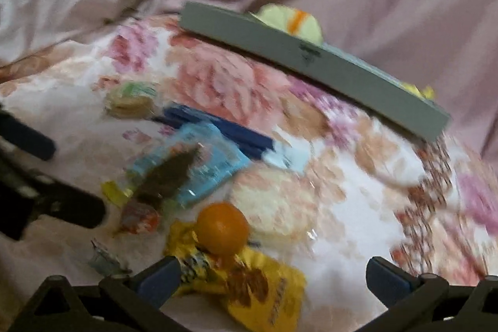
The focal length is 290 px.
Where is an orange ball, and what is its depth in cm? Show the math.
Position in the image: (222, 228)
Edge pixels: (201, 210), (241, 248)
Span in the image = sqrt((241 - 201)^2 + (248 - 210)^2) = 55 px
Real span ≈ 3.5 cm
Distance from the camera = focal length * real span / span in the image = 290 * 3.5 / 55 = 18.5 cm
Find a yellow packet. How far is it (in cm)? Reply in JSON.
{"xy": [261, 290], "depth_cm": 17.8}
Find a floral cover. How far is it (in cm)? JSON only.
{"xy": [430, 209], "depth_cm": 28.9}
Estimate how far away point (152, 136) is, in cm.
26.0
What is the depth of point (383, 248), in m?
0.25
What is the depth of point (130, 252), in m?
0.17
